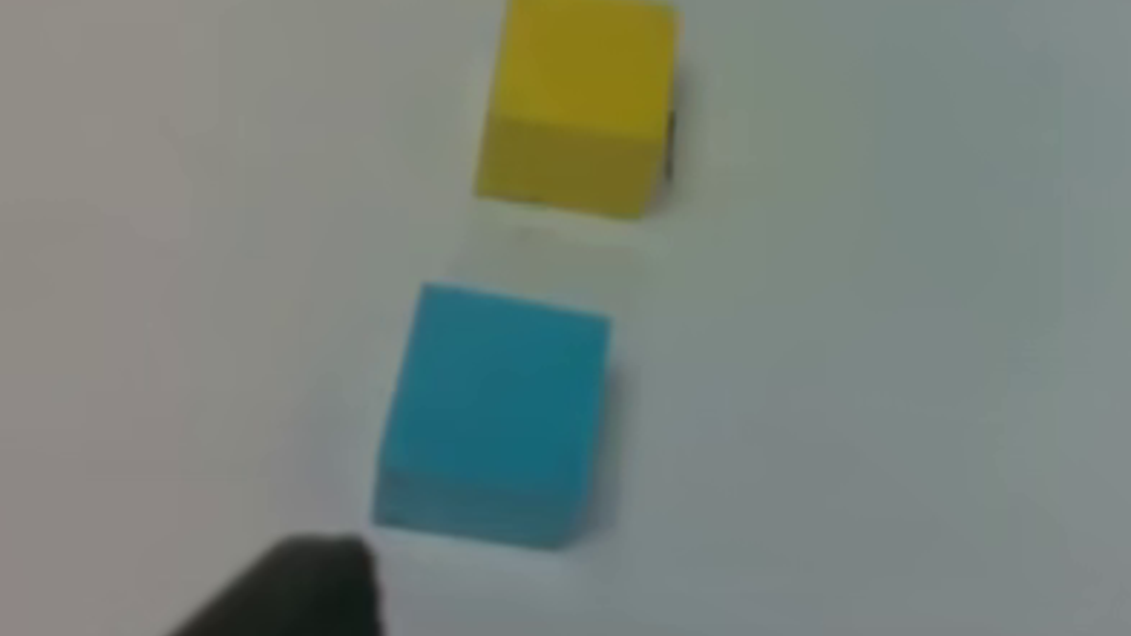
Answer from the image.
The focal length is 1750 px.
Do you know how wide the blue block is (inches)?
1.6 inches
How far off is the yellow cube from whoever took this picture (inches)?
15.2 inches
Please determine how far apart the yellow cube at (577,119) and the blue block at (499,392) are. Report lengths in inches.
2.6 inches
